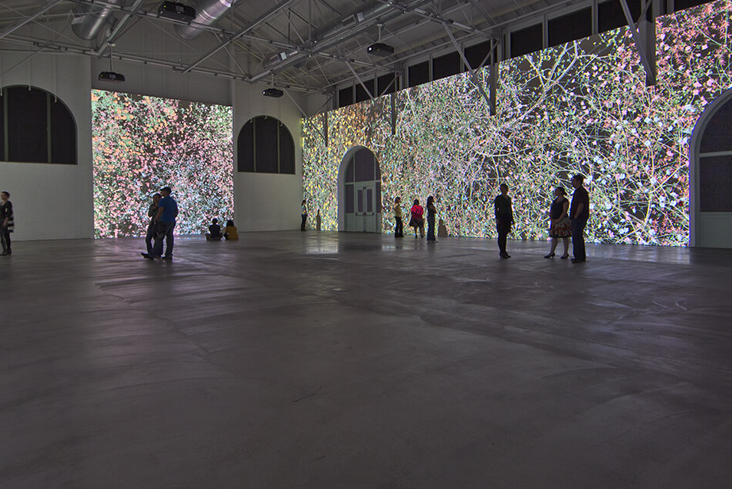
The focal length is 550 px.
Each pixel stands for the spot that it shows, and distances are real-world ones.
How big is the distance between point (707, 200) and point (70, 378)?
12227 mm

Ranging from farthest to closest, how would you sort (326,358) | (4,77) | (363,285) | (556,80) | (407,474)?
(4,77)
(556,80)
(363,285)
(326,358)
(407,474)

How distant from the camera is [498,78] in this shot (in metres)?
14.9

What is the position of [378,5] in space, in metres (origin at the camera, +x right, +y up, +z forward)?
(0.31, 5.91, 13.24)

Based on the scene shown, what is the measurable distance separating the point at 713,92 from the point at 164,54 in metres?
16.4

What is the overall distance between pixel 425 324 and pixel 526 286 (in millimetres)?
2359

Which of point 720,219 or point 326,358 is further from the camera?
point 720,219

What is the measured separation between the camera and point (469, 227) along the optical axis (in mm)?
15890

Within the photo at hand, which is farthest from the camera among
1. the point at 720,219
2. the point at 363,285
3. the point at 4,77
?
the point at 4,77

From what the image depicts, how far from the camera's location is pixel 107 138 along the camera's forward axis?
17.8m

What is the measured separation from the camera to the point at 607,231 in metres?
12.7

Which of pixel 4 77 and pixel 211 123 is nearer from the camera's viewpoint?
pixel 4 77

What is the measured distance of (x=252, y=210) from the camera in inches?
836

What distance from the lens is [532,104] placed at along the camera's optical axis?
1396 cm

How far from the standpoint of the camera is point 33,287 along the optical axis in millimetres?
6559

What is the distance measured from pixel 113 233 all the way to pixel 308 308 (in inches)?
599

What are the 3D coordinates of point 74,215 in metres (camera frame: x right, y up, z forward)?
(-9.29, 0.96, 17.52)

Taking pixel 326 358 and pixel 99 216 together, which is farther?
pixel 99 216

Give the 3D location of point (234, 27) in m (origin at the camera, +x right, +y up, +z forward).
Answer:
(-4.50, 7.44, 18.38)

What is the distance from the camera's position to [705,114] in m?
11.0

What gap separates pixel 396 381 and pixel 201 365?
117 centimetres

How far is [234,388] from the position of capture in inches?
112

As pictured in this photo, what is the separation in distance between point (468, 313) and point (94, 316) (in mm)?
3203
